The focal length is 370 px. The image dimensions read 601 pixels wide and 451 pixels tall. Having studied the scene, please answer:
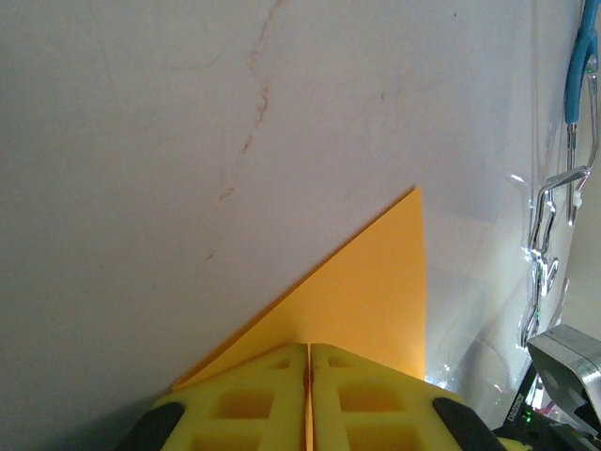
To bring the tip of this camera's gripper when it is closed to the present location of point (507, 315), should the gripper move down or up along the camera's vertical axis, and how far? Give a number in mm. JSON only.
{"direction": "down", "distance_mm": 35}

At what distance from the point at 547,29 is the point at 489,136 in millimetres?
96

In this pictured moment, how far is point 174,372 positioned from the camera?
2.68 inches

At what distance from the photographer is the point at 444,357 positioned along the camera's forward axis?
0.188 metres

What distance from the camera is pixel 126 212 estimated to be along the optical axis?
5.6 centimetres

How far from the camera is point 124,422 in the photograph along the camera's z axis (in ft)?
0.205

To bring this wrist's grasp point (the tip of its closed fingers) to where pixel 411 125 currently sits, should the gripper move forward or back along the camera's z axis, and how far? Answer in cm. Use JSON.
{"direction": "forward", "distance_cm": 2.2}

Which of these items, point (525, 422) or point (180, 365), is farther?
point (525, 422)

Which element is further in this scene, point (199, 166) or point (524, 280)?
point (524, 280)

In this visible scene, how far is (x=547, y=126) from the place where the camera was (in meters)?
0.260

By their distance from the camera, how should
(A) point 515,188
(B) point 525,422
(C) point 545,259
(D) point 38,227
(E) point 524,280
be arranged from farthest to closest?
(B) point 525,422, (C) point 545,259, (E) point 524,280, (A) point 515,188, (D) point 38,227

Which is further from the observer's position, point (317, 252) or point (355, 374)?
point (317, 252)

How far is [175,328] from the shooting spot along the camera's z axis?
0.218ft

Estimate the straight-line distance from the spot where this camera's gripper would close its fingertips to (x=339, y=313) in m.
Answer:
0.018

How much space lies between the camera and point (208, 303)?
7.1 centimetres

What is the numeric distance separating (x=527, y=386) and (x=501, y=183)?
0.363 meters

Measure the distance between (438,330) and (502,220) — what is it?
0.300ft

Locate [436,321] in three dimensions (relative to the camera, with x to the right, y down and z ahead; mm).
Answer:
(61, 44, 167)

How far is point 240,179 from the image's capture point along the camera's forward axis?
0.071 metres

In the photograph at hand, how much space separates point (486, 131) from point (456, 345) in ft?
0.370

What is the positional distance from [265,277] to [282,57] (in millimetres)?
45

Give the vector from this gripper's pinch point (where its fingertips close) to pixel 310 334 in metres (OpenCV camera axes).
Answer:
(0.001, -0.006, 0.004)

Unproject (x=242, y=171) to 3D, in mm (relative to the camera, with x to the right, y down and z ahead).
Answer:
(-11, -10, 71)

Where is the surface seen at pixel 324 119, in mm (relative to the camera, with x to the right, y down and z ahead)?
(5, -24, 85)

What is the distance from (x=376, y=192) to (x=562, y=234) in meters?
0.411

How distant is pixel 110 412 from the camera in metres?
0.060

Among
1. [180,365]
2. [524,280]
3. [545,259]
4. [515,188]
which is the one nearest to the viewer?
[180,365]
